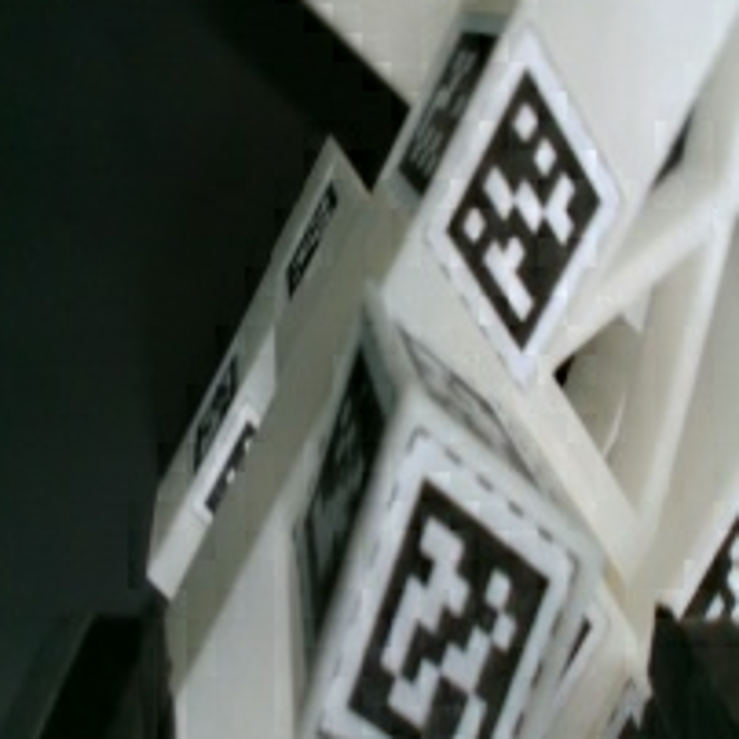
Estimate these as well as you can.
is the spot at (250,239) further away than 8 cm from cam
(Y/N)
Y

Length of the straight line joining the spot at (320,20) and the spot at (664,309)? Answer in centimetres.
About 11.2 cm.

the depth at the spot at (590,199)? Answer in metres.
About 0.098 m from the camera.

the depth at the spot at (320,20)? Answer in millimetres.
Depth: 181 mm.

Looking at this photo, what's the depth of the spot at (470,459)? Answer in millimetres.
Depth: 69 mm.

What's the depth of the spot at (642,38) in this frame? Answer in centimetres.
9.4 cm from the camera.

